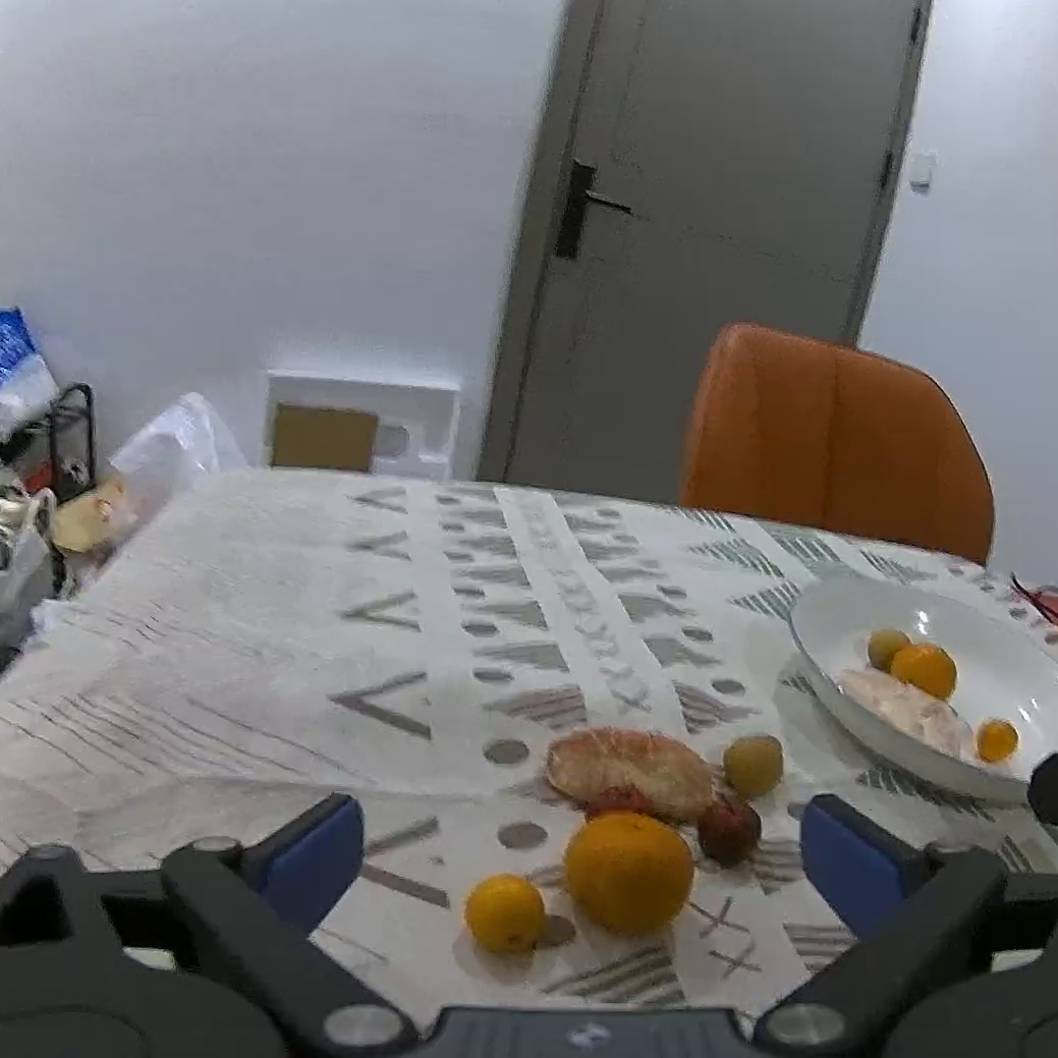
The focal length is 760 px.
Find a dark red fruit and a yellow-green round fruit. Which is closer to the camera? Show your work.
Dark red fruit: at (729, 828), depth ≈ 27.6 cm
Yellow-green round fruit: at (752, 764), depth ≈ 31.5 cm
Comparison: 27.6 < 31.5
Answer: dark red fruit
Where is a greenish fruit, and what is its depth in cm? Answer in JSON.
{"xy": [886, 646], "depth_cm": 42.7}
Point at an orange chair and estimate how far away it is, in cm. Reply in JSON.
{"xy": [834, 444], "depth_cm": 90.8}
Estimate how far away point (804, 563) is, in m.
0.573
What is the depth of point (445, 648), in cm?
36.6
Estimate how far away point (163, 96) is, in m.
1.206
